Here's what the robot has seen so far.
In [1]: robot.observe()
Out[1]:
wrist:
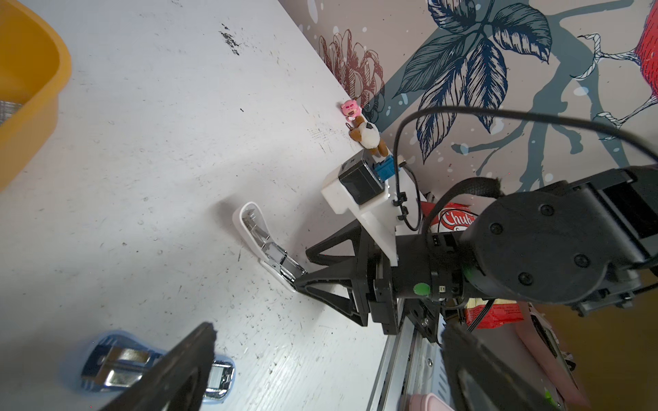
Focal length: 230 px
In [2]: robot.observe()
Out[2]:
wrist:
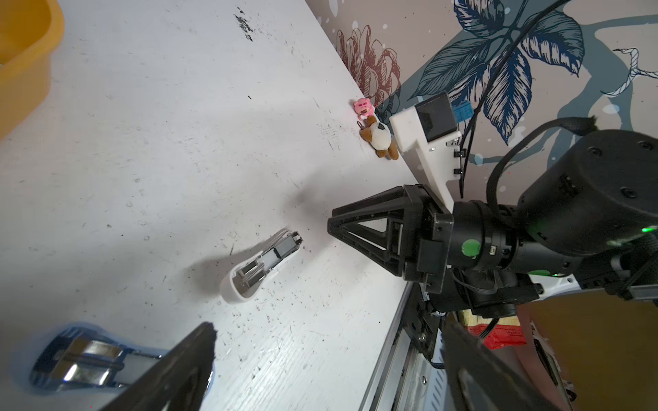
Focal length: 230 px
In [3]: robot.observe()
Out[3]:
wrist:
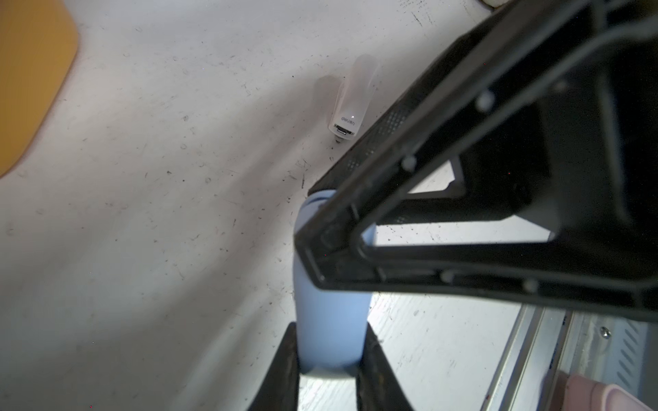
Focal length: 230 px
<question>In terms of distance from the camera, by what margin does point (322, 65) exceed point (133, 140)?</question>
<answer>6.3 centimetres</answer>
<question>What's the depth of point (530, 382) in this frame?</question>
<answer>18.8 centimetres</answer>
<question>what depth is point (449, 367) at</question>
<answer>17.3 centimetres</answer>
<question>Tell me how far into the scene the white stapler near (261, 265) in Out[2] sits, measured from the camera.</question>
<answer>22.4 centimetres</answer>
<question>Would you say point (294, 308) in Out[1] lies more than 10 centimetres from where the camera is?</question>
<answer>yes</answer>
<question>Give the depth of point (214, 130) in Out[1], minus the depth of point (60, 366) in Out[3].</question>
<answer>17.2 centimetres</answer>
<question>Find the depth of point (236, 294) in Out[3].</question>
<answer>14.6 centimetres</answer>
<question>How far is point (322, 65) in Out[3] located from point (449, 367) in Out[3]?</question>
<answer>25.7 centimetres</answer>
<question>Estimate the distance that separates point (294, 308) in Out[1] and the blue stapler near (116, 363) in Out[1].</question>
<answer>14.7 centimetres</answer>
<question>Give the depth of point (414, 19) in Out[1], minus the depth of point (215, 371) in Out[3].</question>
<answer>39.0 centimetres</answer>
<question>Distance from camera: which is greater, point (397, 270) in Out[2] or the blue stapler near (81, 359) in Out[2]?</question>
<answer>point (397, 270) in Out[2]</answer>
